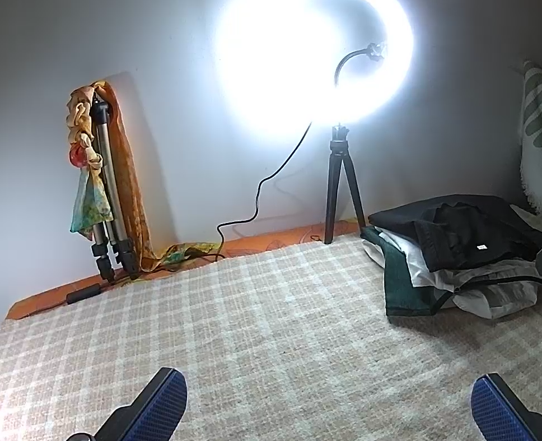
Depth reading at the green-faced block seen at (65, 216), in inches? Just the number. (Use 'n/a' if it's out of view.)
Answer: n/a
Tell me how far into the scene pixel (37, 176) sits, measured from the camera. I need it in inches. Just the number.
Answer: 20.8
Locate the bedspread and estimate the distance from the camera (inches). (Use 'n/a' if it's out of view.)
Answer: (238, 331), 16.5 inches
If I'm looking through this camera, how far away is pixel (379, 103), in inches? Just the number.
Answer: 21.5
